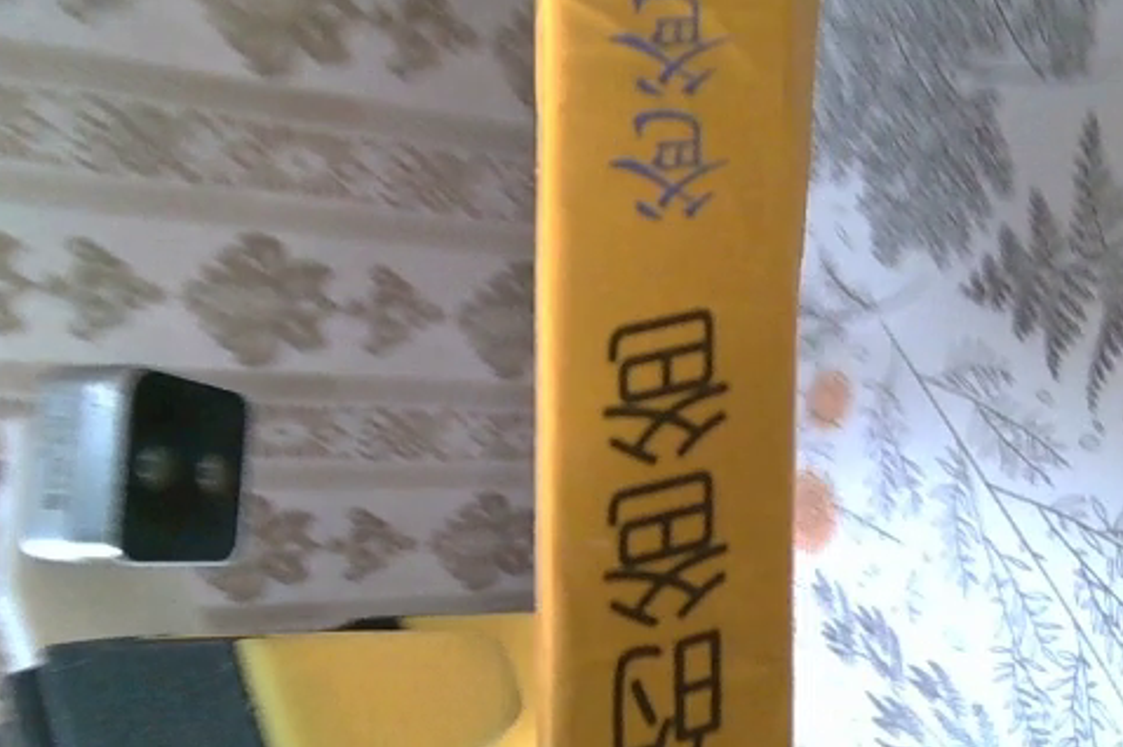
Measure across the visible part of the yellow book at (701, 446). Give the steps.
Physical size ≈ 1.4 cm
Edges: (537, 443), (793, 448)
Size in pixels = √((793 - 537)² + (448 - 443)²) = 256 px
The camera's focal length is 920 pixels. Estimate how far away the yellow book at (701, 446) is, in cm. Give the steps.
Depth = focal length · physical size / size in pixels = 920 · 1.4 / 256 = 5.0 cm
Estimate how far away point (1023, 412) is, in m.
0.23
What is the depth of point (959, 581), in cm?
25.1
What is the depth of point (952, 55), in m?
0.25
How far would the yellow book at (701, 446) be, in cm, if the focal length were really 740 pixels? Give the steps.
Depth = focal length · physical size / size in pixels = 740 · 1.4 / 256 = 4.0 cm
